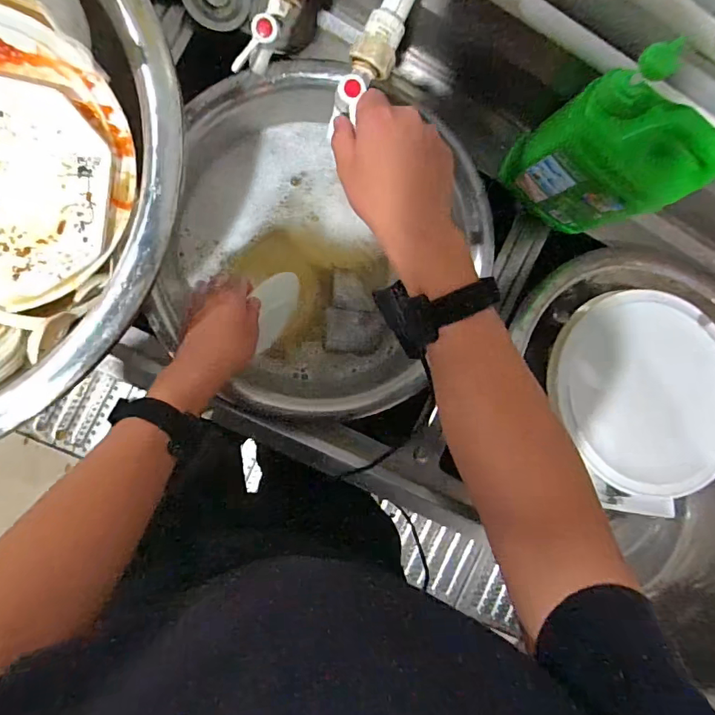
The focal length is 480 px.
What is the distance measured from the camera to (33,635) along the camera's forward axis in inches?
11.73

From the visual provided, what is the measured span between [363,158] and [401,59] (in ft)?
1.294

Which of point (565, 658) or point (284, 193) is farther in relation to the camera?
point (284, 193)

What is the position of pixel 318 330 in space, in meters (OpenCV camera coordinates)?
(-0.060, -0.043, 0.729)

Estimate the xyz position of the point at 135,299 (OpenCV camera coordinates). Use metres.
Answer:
(-0.200, -0.053, 0.430)

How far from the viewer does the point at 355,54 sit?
0.421 m

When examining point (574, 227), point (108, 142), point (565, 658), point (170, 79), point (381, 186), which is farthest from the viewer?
point (574, 227)

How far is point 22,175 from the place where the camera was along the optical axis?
1.508 feet

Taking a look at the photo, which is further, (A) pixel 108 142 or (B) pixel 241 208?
(B) pixel 241 208

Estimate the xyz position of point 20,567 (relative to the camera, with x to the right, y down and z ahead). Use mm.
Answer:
(-208, 129, 303)

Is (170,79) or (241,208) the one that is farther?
(241,208)

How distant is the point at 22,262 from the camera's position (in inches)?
18.39

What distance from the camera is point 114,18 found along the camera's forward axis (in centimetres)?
42.9

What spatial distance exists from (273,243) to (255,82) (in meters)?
0.215

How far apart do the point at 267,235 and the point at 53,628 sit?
0.536 m

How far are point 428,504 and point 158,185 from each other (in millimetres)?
528

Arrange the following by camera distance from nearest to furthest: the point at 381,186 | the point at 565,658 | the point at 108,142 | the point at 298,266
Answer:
the point at 565,658, the point at 381,186, the point at 108,142, the point at 298,266

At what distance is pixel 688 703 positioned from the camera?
249 mm

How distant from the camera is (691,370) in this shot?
710 millimetres

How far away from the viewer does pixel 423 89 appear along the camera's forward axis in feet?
2.145

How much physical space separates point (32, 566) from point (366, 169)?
349mm

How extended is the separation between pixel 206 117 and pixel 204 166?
0.074 m

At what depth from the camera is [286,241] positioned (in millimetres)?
715
